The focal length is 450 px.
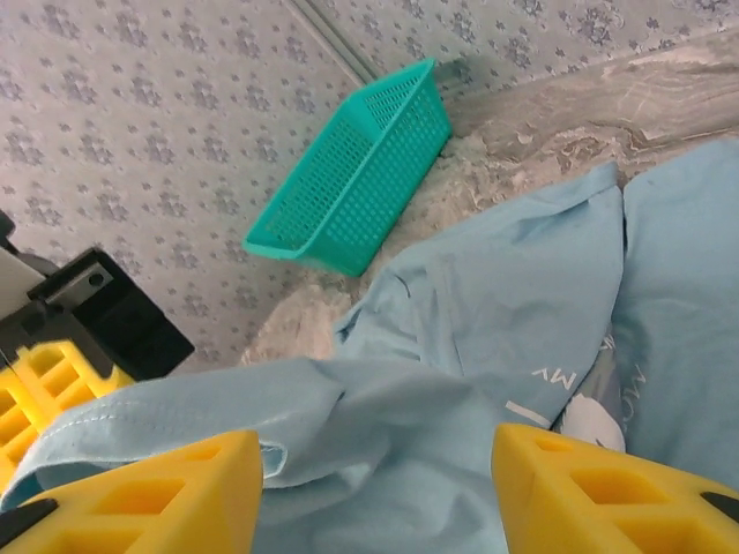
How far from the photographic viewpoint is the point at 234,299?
0.802 meters

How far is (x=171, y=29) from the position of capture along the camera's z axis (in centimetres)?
69.0

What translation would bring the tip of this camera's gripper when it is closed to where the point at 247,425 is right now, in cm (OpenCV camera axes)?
(-3.2, 0.1, 1.9)

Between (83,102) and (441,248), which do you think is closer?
(441,248)

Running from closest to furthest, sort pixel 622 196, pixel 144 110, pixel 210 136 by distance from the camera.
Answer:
pixel 622 196 < pixel 144 110 < pixel 210 136

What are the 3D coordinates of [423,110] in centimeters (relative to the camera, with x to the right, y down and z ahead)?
(7.2, -23.3, 62.5)

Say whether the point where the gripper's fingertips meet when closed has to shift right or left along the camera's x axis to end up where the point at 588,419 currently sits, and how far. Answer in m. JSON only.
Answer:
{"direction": "right", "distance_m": 0.117}

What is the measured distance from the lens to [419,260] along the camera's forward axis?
526mm

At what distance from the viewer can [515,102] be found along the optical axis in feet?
2.010

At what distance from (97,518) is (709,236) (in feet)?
1.217

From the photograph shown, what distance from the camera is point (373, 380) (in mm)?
150

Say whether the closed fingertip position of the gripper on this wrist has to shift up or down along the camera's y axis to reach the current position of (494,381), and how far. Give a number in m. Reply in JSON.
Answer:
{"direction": "down", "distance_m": 0.044}

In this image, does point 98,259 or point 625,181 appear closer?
point 98,259

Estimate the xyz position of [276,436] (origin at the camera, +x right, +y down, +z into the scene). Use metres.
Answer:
(-0.022, 0.038, 0.107)

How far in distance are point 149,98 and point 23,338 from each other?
63.9cm

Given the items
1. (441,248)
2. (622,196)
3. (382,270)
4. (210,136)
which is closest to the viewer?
(622,196)

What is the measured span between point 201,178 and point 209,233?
0.303 ft

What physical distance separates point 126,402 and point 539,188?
44.3 centimetres

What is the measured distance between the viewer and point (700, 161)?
0.339 meters

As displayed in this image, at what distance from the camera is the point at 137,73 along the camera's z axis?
0.676 metres

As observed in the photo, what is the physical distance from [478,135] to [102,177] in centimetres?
55.9

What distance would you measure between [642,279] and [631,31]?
34.5cm

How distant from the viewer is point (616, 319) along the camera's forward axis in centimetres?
31.6

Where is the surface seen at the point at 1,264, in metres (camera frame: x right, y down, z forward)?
(-0.150, -0.005, 0.181)

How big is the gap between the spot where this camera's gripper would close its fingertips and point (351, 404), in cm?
4.4

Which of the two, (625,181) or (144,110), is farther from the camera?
(144,110)

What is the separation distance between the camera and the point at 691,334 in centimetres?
28.3
